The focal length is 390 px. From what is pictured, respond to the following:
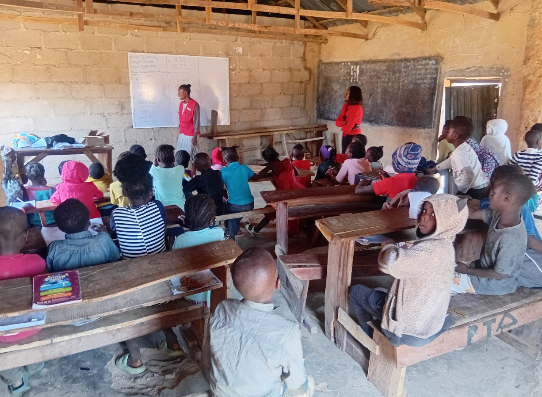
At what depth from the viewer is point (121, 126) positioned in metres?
6.77

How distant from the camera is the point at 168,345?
2.38 m

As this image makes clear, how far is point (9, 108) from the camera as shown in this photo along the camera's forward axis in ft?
19.5

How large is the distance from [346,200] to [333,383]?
5.46ft

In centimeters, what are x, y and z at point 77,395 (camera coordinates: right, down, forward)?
(-100, 101, 203)

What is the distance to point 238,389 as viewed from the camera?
1.36m

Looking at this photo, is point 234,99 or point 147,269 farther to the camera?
point 234,99

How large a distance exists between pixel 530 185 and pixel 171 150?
2767 millimetres

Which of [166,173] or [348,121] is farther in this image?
[348,121]

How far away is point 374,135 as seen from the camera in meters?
7.29

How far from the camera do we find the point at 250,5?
4766 millimetres

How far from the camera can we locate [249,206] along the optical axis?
4.00 metres

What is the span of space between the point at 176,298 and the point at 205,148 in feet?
19.2

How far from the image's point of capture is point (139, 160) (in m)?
2.87

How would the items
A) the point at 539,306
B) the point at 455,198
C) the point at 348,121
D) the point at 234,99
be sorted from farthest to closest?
the point at 234,99 > the point at 348,121 > the point at 539,306 > the point at 455,198

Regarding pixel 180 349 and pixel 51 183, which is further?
pixel 51 183

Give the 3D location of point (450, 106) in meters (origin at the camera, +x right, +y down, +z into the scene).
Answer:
(2.70, -1.38, 5.92)

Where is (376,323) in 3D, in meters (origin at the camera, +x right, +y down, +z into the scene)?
(0.55, 0.65, 2.04)

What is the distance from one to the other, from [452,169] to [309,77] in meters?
5.70

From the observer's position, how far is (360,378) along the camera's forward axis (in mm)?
2195

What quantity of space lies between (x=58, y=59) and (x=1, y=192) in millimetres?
4600

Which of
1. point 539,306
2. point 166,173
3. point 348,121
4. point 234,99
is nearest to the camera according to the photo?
point 539,306

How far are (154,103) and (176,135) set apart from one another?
0.70 m
